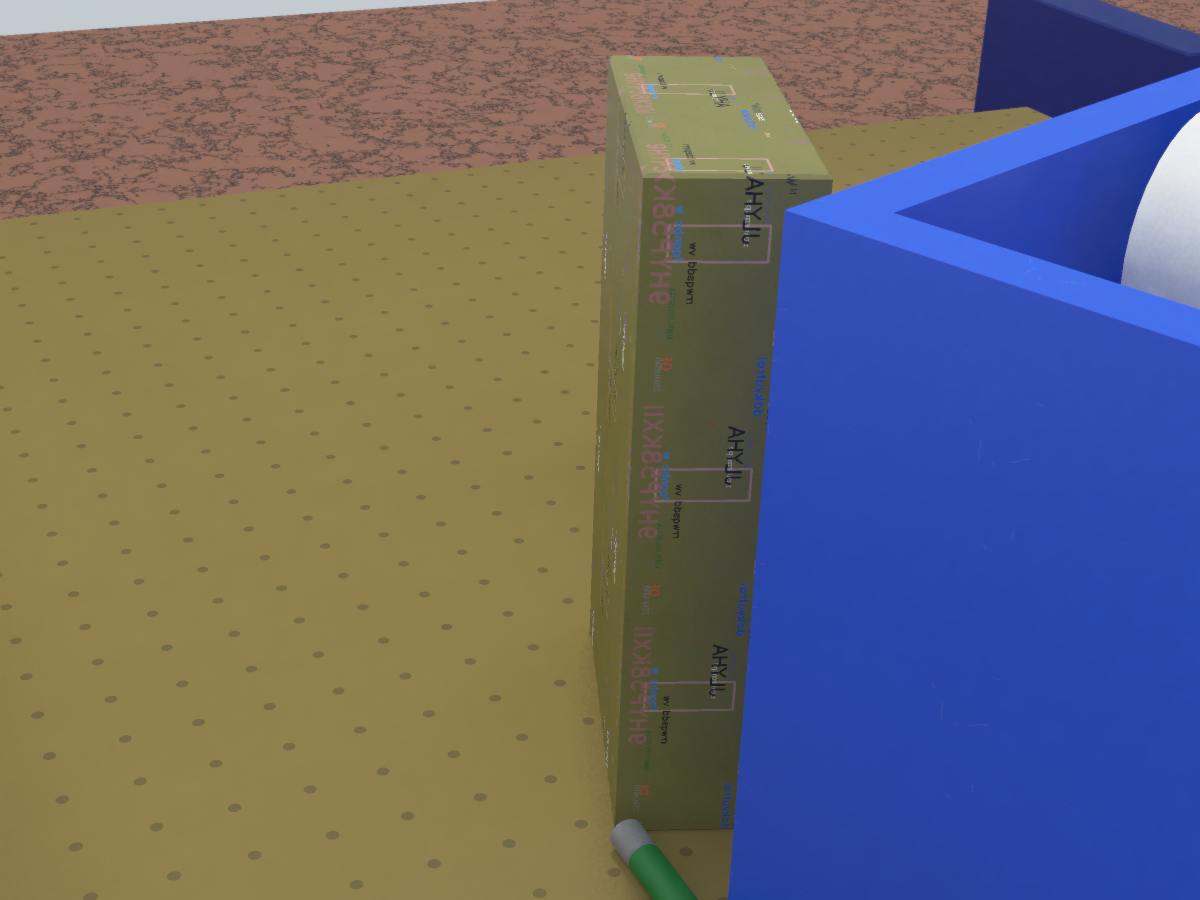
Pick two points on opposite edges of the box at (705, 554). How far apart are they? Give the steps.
Physical size ≈ 18.6 cm
Endpoints: (696, 829), (722, 57)
Apparent size = √((722 - 696)² + (829 - 57)²) = 772 px
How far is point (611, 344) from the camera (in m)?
0.427
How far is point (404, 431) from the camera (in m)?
0.613
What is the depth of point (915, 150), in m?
0.923
